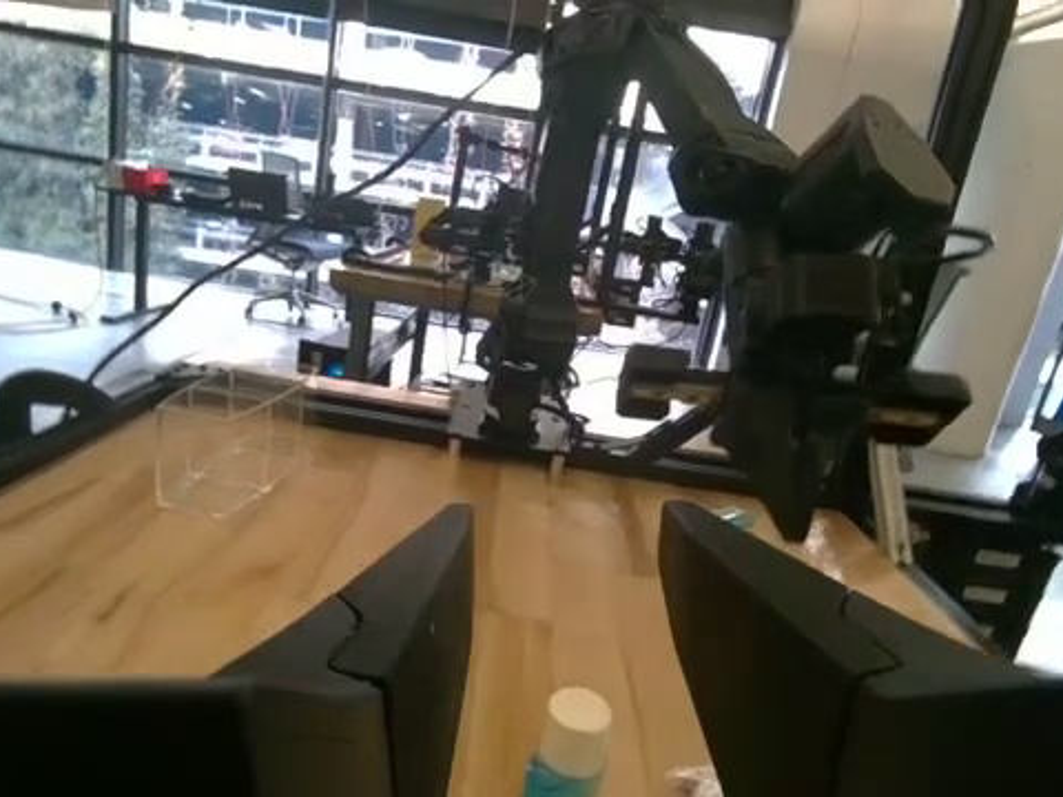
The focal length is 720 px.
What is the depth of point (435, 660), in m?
0.07
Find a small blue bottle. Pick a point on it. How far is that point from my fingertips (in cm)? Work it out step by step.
Where the fingertips would meet: pixel (576, 531), depth ≈ 11.0 cm
Small blue bottle: pixel (565, 764), depth ≈ 24.6 cm
Forward = object depth - fingertip depth = 24.6 - 11.0 = 13.6 cm
Right of the fingertips ≈ 0.9 cm
Down from the fingertips ≈ 10.5 cm
Total distance = √(forward² + right² + down²) = √(13.6² + 0.9² + 10.5²) = 17.2 cm
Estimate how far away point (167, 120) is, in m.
4.14
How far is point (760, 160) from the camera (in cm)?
42.7
